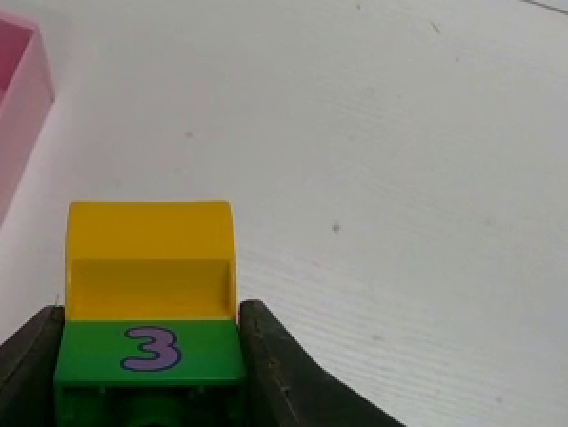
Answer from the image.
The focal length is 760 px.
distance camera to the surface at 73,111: 0.398 meters
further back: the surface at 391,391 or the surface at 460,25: the surface at 460,25
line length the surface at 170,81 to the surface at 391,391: 0.201 meters
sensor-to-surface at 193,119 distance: 0.408 meters
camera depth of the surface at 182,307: 0.141 meters
